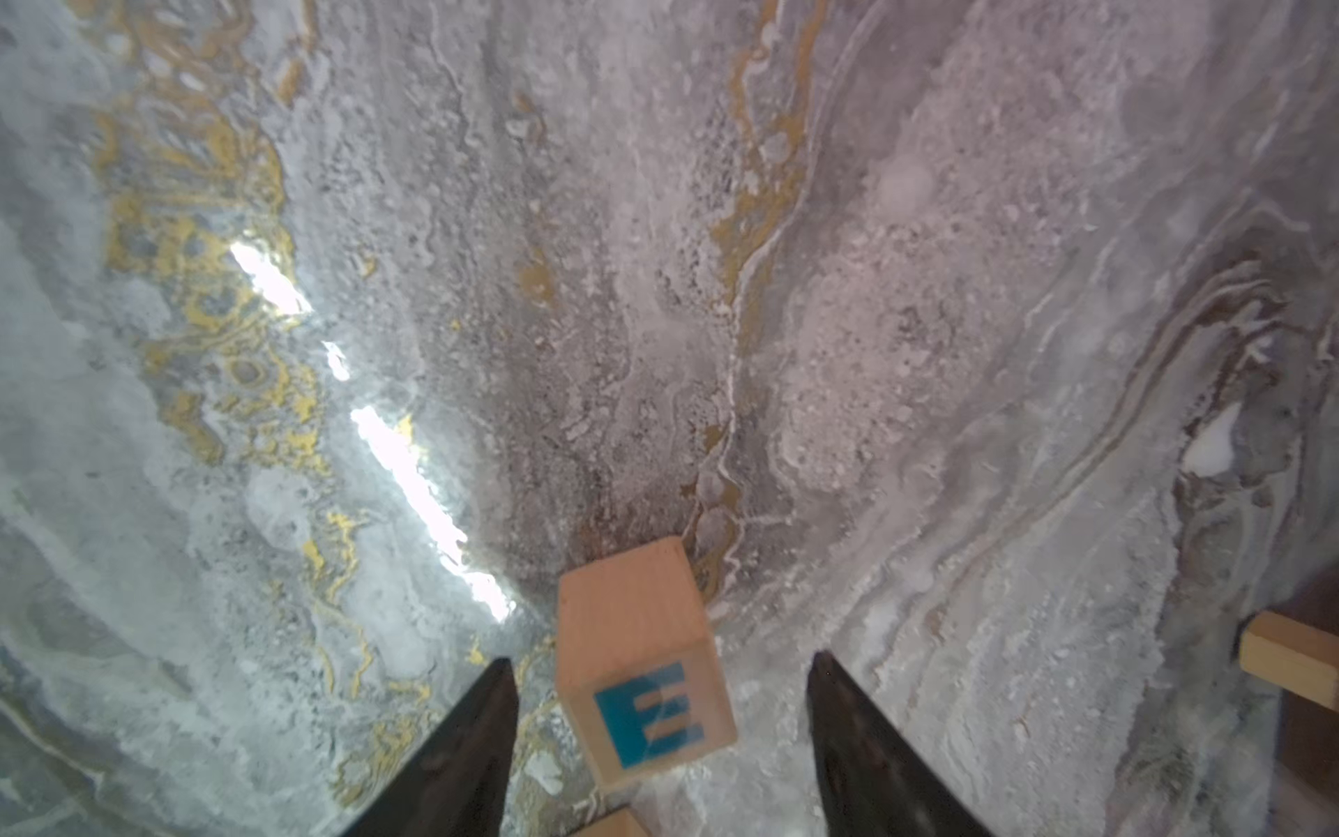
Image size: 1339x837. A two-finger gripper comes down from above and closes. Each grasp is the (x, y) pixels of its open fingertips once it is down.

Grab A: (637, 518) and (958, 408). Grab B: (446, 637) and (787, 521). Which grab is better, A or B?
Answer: B

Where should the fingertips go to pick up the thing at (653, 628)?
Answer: [[525, 663], [745, 586]]

